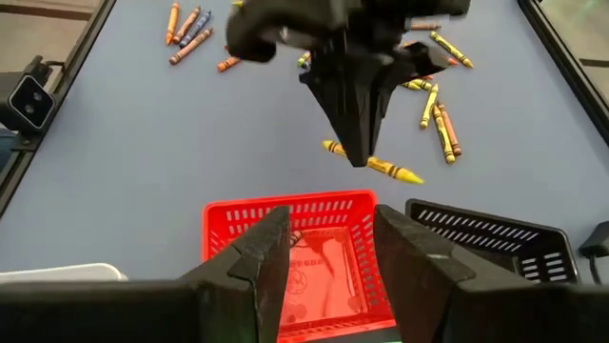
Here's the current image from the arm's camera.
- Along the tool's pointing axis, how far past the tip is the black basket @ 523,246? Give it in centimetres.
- 16.6 centimetres in the pointing direction.
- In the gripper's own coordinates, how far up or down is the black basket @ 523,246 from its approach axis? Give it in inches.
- You'd move 4.9 inches down.
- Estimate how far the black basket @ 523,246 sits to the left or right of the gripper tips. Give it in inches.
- Probably 8.3 inches to the right.
